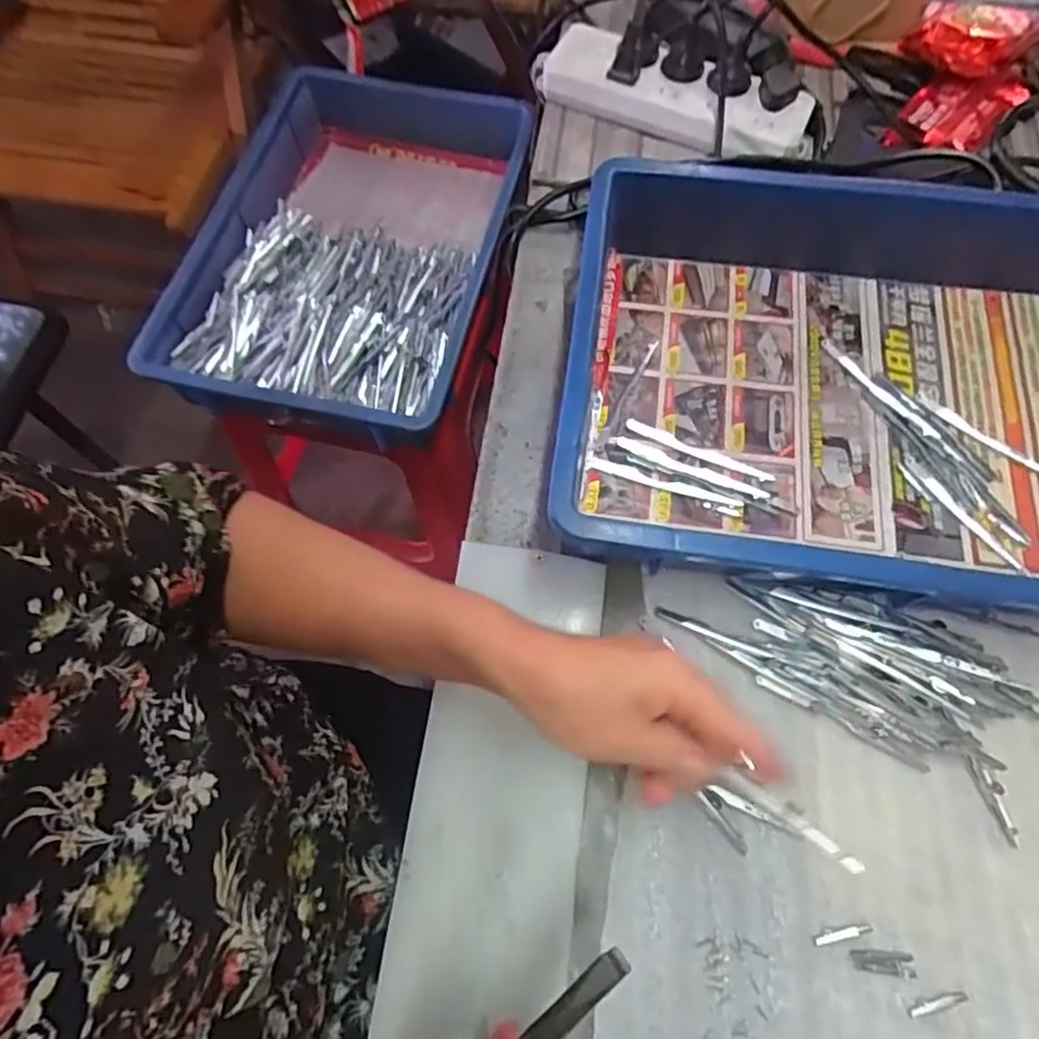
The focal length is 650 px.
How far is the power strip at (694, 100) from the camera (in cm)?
57.6
